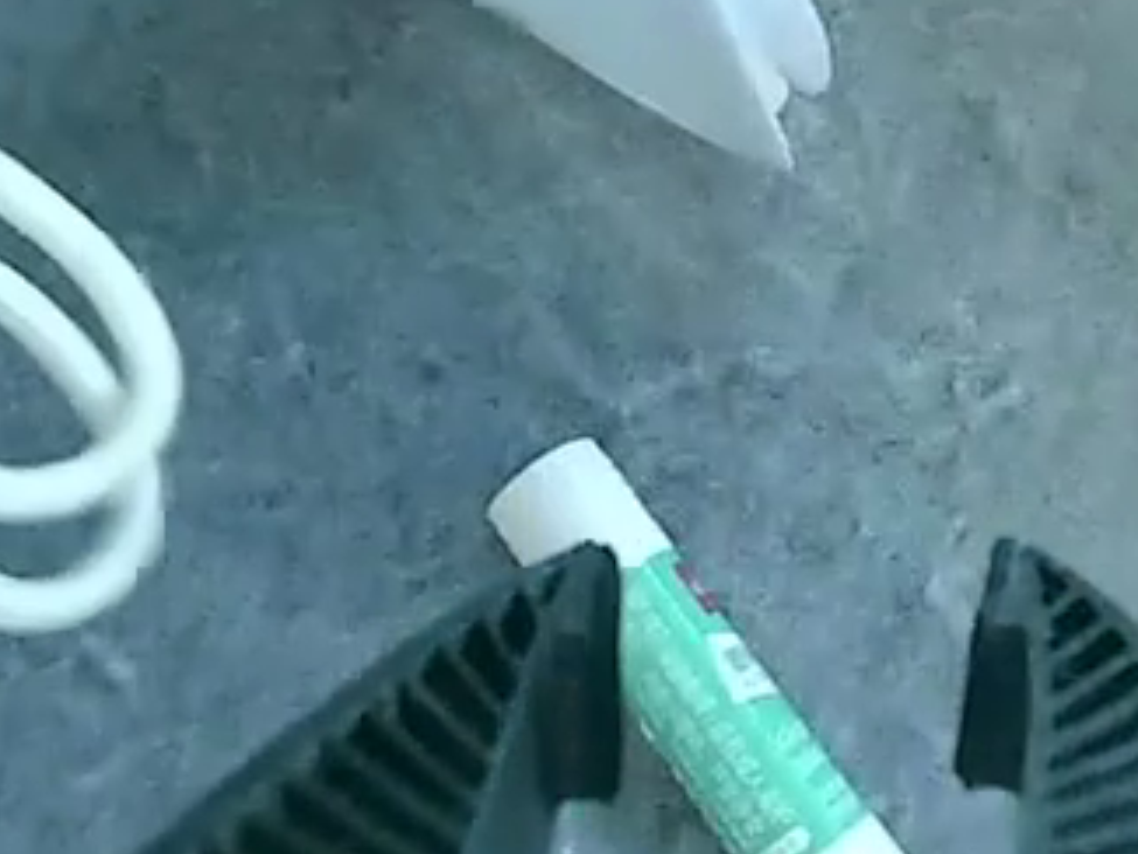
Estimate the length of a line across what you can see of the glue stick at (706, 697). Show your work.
Physical span: about 1.9 cm
Edges: (649, 740), (758, 658)
Apparent span = sqrt((758 - 649)^2 + (740 - 658)^2) = 136 px
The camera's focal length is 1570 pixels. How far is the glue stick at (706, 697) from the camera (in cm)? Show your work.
Distance from the camera = focal length * physical span / apparent span = 1570 * 1.9 / 136 = 21.9 cm
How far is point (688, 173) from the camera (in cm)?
28.2
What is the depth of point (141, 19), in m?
0.275
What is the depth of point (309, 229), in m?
0.262
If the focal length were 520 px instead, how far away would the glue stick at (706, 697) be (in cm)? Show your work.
Distance from the camera = focal length * physical span / apparent span = 520 * 1.9 / 136 = 7.3 cm
